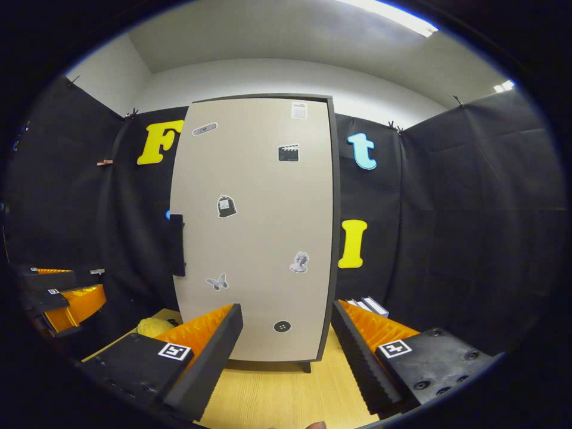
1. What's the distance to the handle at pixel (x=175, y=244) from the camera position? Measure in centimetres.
about 36.5 centimetres
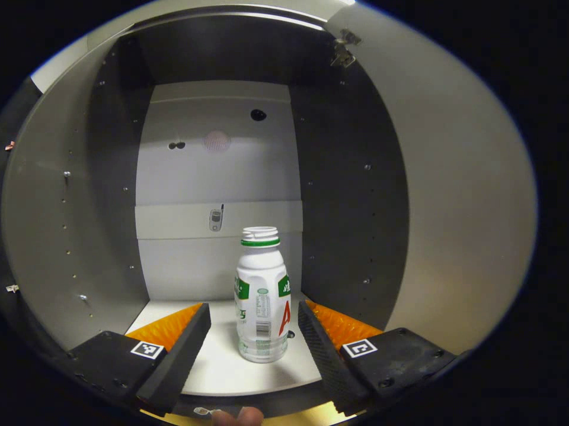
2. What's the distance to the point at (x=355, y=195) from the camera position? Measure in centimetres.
about 24.7 centimetres
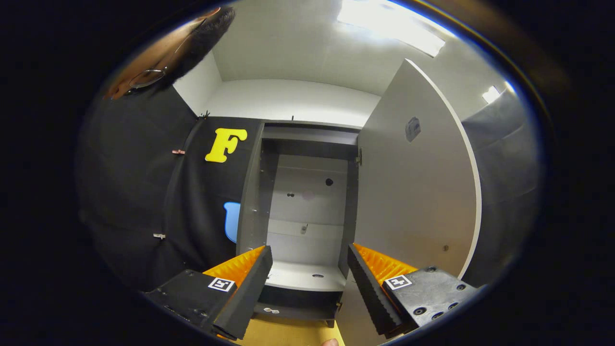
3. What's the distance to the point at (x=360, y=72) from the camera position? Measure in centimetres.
about 130.9 centimetres
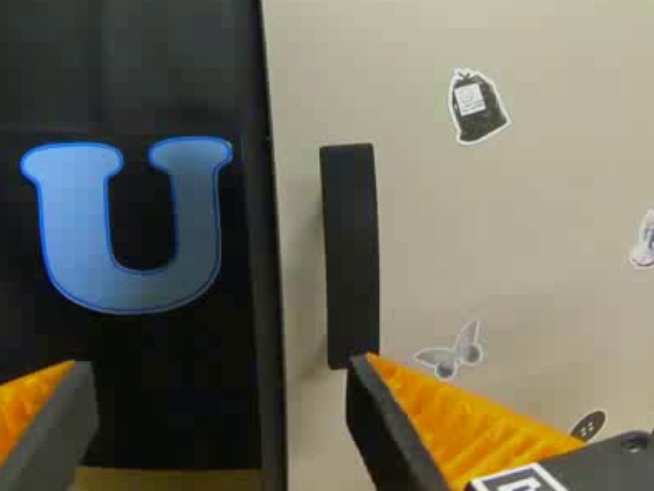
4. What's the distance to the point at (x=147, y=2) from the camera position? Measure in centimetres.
about 70.0 centimetres
